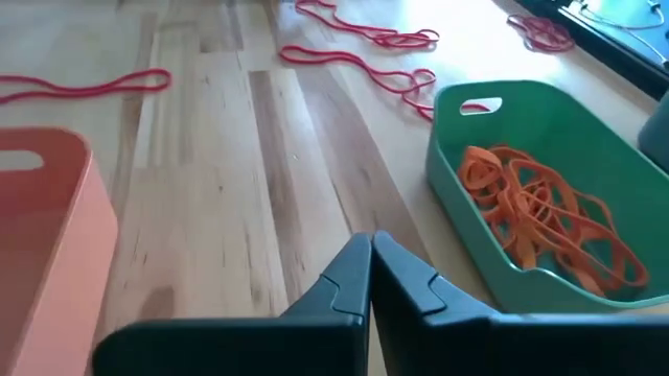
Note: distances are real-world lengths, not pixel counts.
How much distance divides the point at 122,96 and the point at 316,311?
0.298 metres

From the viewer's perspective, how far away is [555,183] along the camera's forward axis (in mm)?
223

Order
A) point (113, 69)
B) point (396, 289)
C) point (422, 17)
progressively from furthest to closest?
point (422, 17)
point (113, 69)
point (396, 289)

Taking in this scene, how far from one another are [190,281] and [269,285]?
0.138ft

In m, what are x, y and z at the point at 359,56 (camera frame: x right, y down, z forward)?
(0.019, -0.137, 0.355)

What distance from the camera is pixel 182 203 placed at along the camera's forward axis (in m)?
0.215

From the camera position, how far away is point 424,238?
0.702ft

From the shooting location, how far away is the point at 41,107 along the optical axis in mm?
261

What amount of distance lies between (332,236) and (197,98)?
175mm

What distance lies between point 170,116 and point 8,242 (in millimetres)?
130

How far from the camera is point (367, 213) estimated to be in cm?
22.3

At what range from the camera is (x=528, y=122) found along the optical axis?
0.249 m

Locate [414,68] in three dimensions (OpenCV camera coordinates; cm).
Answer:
(7.6, -12.4, 35.1)

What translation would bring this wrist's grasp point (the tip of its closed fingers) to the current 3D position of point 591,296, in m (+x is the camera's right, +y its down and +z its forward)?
(0.087, 0.024, 0.022)

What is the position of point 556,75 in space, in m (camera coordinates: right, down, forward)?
(0.236, -0.123, 0.368)

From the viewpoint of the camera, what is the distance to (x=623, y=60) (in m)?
0.375

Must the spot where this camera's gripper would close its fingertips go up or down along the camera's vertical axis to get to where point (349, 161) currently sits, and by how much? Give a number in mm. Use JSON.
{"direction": "up", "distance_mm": 38}

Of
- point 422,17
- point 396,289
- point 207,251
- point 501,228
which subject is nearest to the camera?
point 396,289

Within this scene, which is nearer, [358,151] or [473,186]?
[473,186]

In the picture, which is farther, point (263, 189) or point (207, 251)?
point (263, 189)

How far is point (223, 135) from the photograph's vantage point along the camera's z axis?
0.259m

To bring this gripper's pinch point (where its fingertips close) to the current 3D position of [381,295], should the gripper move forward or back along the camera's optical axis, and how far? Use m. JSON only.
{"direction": "back", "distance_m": 0.025}

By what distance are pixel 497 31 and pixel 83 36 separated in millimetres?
468

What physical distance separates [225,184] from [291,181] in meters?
0.044

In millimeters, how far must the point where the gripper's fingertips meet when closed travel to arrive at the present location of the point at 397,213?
119

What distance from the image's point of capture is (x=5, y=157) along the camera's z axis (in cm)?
18.5

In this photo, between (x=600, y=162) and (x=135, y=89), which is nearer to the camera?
(x=600, y=162)
